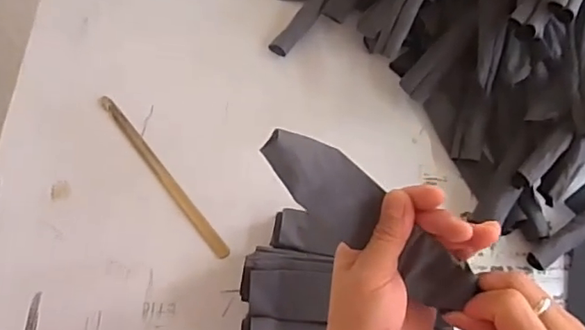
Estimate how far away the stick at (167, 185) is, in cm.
65.2
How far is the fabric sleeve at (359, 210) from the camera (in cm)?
35.1
